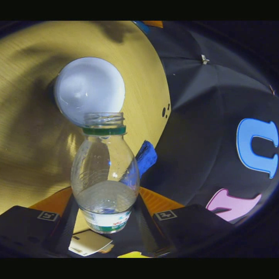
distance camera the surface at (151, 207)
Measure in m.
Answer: 0.09 m
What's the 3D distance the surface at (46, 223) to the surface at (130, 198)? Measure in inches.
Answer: 3 in
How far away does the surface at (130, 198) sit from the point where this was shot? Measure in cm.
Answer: 10 cm
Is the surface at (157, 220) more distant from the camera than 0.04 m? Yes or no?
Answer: Yes
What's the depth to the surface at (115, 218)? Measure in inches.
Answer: 4 in
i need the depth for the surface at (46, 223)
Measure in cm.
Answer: 5 cm
